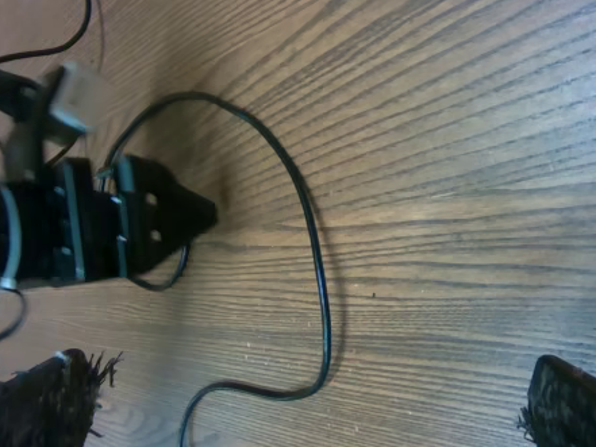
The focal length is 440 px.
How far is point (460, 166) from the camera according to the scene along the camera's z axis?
0.682ft

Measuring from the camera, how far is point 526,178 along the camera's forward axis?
7.46 inches

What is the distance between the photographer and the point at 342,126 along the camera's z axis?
0.814 feet

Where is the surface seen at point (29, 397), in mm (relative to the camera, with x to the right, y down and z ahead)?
(-46, 30, 77)

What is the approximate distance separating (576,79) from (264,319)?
23.4cm

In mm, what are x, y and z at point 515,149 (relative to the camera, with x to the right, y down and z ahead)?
(98, -33, 191)

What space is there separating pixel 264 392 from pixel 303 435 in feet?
0.14

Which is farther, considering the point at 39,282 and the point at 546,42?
the point at 39,282

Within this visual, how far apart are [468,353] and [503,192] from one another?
0.273 feet

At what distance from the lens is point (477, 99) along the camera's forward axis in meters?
0.20

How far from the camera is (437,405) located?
0.767 ft

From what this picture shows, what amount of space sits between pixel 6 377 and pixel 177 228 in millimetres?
645

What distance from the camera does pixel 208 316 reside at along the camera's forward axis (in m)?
0.35

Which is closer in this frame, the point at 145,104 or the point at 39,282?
the point at 39,282

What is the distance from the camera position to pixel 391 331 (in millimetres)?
246

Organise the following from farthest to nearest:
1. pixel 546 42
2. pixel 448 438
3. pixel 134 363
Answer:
pixel 134 363
pixel 448 438
pixel 546 42

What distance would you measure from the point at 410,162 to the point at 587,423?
166 millimetres

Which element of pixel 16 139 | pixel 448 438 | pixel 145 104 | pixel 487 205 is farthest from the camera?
pixel 145 104

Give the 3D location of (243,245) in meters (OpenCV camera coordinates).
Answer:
(-0.038, 0.015, 0.315)

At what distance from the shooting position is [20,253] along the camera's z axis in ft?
0.74

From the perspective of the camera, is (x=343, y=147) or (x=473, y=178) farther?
(x=343, y=147)

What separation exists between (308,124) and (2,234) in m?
0.17

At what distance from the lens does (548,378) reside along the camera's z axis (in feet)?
0.28
